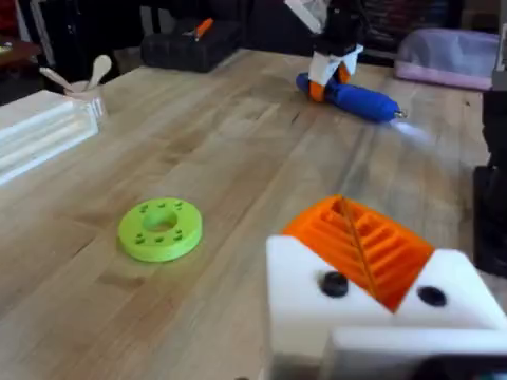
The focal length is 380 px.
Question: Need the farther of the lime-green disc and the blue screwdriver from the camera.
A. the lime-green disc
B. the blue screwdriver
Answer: B

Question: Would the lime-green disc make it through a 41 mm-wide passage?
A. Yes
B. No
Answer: B

